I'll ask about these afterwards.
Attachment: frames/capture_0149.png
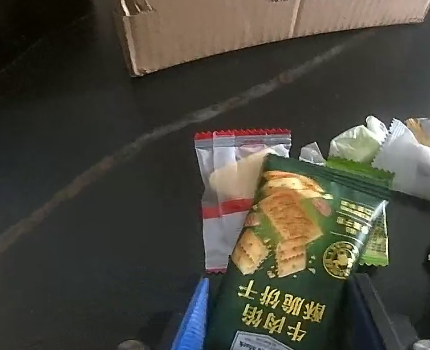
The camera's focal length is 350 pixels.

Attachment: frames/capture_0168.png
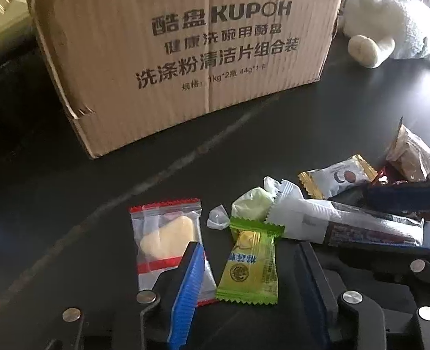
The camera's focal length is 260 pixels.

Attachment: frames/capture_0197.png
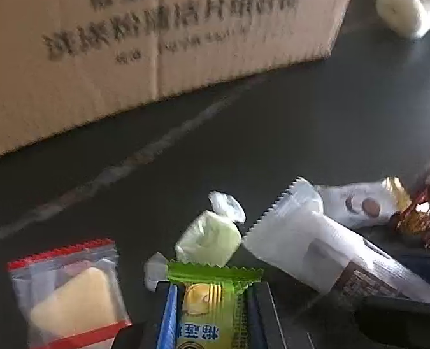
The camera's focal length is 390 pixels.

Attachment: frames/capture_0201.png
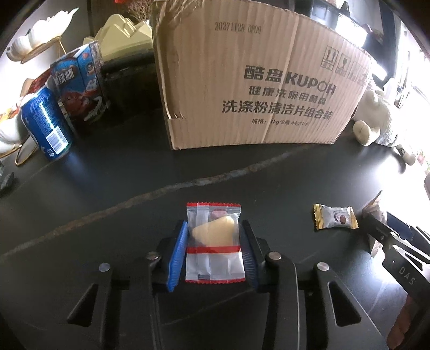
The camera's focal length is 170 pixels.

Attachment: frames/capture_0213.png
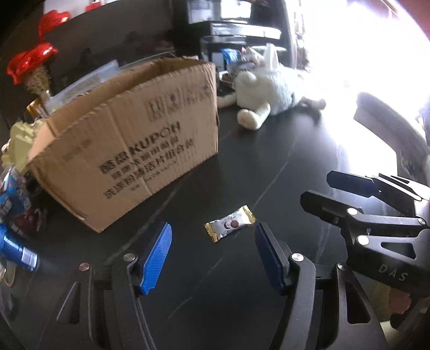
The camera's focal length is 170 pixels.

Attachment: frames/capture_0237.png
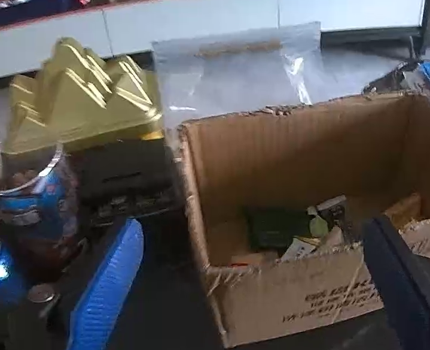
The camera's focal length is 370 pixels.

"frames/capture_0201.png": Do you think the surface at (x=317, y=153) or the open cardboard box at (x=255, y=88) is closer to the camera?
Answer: open cardboard box at (x=255, y=88)
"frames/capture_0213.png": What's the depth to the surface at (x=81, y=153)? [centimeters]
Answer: 11.7
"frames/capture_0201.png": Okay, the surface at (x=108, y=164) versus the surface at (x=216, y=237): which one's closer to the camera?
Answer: surface at (x=216, y=237)
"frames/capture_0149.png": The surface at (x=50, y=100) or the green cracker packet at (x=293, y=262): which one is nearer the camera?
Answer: green cracker packet at (x=293, y=262)
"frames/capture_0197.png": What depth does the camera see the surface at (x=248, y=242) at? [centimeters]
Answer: 14.5
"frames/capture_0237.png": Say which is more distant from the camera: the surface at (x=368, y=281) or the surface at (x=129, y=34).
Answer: surface at (x=129, y=34)
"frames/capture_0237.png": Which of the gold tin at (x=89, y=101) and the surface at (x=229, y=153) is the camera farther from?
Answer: gold tin at (x=89, y=101)
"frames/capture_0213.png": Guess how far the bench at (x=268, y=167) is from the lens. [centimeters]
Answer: 25.2
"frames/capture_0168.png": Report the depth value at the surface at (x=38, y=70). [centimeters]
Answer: 21.3
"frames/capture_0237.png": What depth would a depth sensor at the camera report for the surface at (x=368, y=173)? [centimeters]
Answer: 38.2
